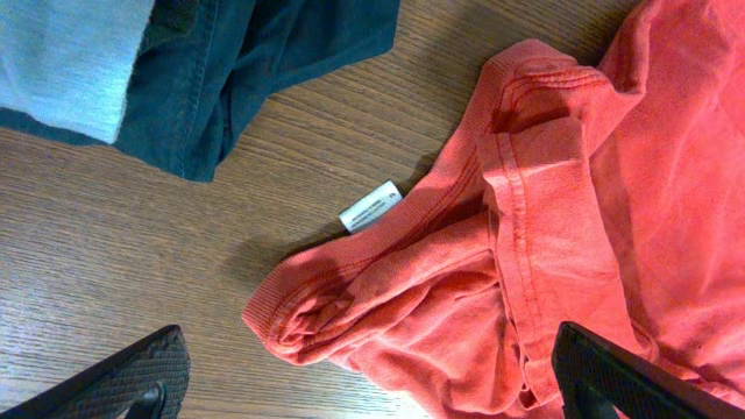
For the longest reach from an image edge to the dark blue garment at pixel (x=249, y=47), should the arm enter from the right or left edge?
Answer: right
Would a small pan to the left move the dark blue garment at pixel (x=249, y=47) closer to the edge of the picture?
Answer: no
